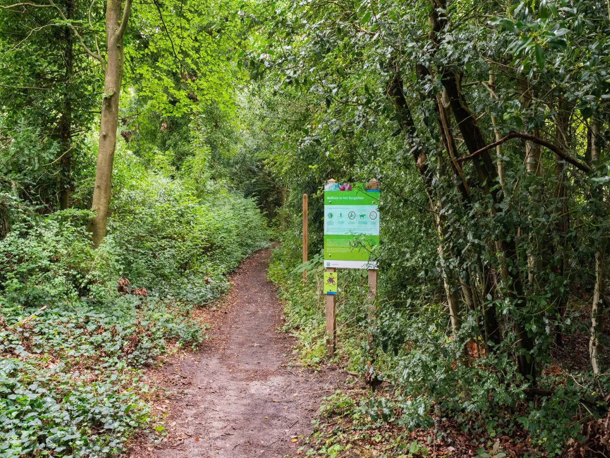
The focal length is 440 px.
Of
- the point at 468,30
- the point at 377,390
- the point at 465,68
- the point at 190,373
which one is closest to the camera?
the point at 465,68

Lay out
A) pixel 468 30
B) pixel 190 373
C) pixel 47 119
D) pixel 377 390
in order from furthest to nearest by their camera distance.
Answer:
pixel 47 119 > pixel 190 373 > pixel 377 390 > pixel 468 30

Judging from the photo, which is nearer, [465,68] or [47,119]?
[465,68]

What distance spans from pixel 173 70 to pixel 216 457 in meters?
11.5

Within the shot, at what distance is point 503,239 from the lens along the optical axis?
11.6 ft

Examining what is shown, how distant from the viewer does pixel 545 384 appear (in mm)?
4137

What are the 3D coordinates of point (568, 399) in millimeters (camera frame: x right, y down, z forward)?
(2067, 1341, 3554)

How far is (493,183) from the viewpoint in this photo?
12.3 ft

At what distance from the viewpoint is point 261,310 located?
1200 centimetres

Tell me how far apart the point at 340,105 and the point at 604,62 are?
8.93 feet

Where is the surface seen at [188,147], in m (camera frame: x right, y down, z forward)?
(-5.36, -3.76, 19.96)

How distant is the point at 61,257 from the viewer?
7780mm

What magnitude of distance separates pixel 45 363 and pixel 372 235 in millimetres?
4920

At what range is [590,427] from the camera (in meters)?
3.51

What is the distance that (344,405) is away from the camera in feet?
18.0

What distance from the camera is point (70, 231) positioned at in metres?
8.11

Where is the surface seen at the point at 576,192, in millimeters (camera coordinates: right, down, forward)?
(2154, -291, 3589)

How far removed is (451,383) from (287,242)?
13.8 meters

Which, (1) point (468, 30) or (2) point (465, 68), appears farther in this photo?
(1) point (468, 30)

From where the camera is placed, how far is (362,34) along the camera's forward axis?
13.9 feet

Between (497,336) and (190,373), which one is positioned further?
(190,373)

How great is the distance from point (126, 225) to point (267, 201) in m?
20.2

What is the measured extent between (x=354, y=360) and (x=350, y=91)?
3.72 meters
